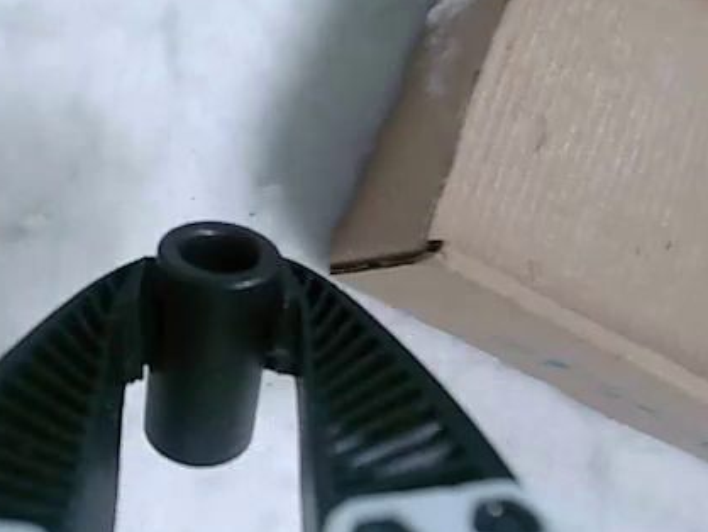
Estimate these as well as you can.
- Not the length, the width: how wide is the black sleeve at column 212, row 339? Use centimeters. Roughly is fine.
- 2 cm
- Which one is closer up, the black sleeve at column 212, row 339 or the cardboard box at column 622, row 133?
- the black sleeve
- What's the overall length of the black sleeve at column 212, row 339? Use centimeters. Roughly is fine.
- 4 cm
